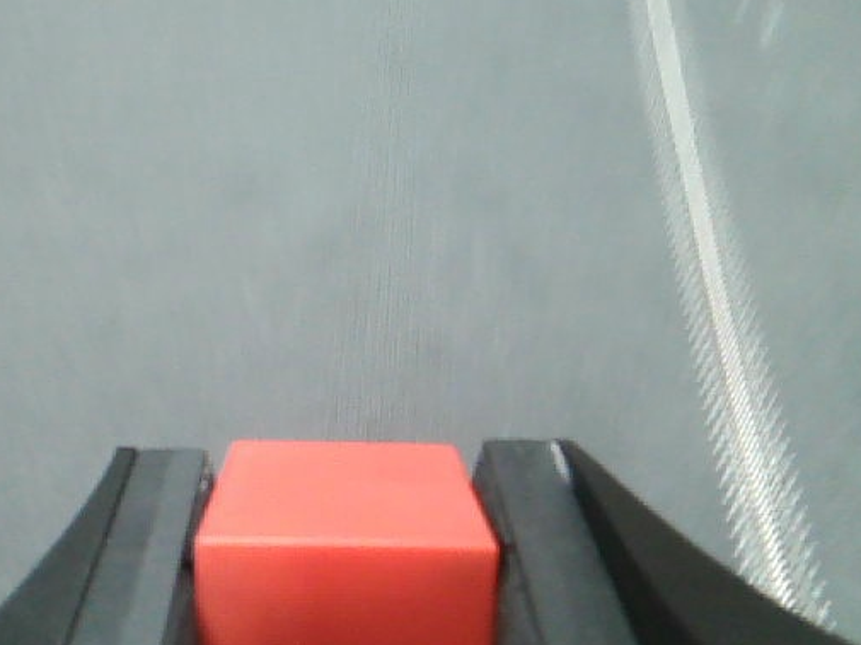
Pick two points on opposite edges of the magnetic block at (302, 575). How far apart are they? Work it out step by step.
True size ≈ 3.2 cm
Edge pixels: (195, 575), (496, 575)
Size in the image = 496 - 195 = 301 px
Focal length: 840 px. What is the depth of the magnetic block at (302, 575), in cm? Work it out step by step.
Depth = focal length * true size / size in the image = 840 * 3.2 / 301 = 8.9 cm
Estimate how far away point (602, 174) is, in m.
0.435
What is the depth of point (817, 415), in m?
0.355
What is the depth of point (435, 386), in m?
0.359
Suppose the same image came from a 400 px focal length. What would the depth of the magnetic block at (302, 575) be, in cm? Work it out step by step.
Depth = focal length * true size / size in the image = 400 * 3.2 / 301 = 4.3 cm
